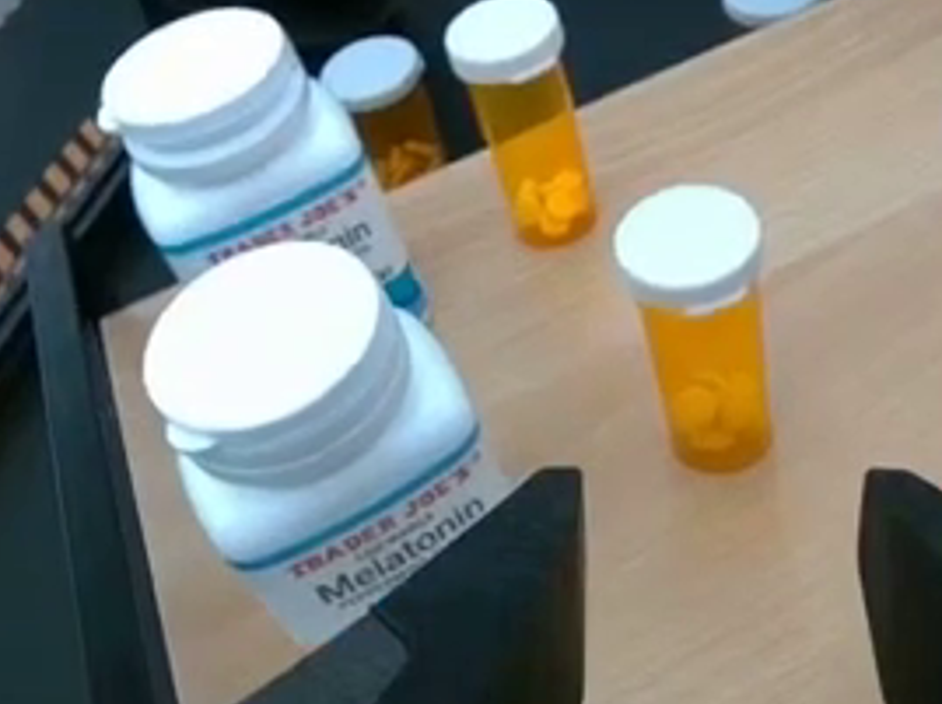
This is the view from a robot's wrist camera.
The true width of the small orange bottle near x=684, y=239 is 2.2 centimetres.
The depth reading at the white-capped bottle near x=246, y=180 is 23.3 centimetres.
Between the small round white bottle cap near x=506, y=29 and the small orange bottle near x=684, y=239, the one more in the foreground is the small orange bottle.
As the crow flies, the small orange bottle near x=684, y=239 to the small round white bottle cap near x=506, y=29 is 8.5 centimetres.
